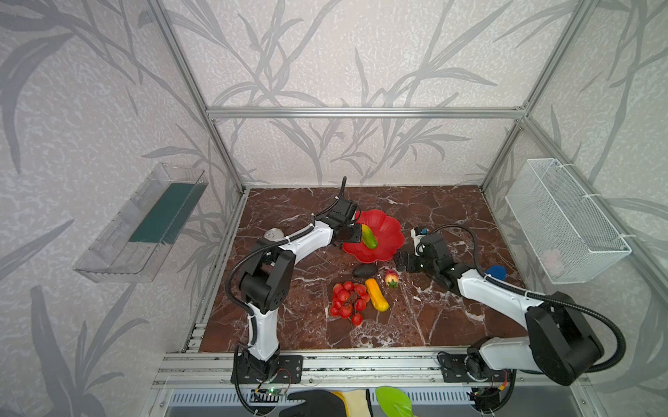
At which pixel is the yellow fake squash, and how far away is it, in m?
(380, 302), 0.845 m
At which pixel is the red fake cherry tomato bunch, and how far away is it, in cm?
(349, 298), 80.7 cm
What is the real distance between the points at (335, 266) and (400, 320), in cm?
30.0
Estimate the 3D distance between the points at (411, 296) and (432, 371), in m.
0.228
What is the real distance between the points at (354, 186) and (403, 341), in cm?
71.7
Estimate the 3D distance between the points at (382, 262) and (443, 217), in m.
0.360
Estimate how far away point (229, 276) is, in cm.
47.3
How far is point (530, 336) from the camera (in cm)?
45.8
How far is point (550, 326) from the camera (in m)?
0.436
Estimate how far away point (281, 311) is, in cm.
86.4
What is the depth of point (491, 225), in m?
1.105
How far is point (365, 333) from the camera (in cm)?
82.3
